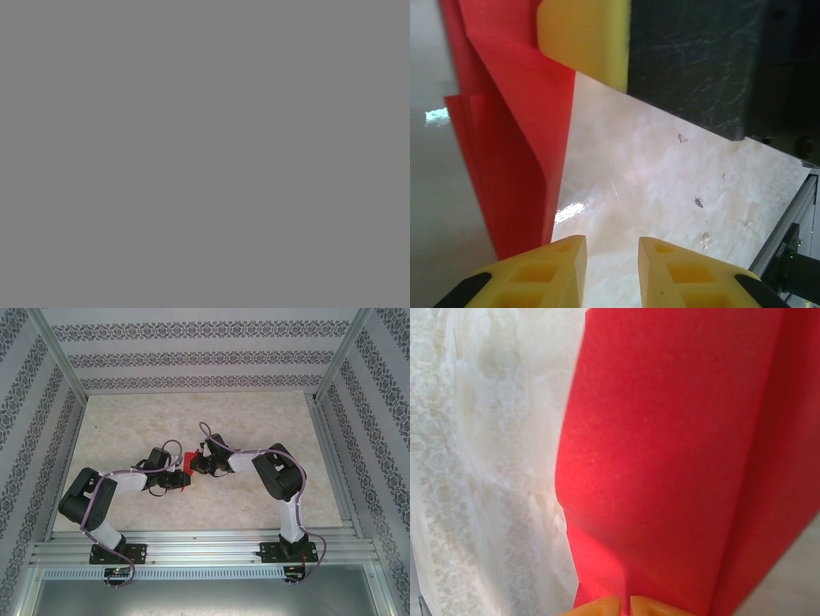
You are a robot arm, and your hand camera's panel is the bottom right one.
**Where do I need to move, side to side and up and down, to be pointing at the paper plane seen at x=675, y=438 (mm)? Answer in a sentence.**
In the plane perpendicular to the gripper's axis, the tool must move to align with the paper plane seen at x=675, y=438 by 11mm right and 51mm up.

**What's the camera's distance to the paper plane seen at x=675, y=438 (mm)? Answer in a sentence.**
The paper plane seen at x=675, y=438 has a depth from the camera of 75mm.

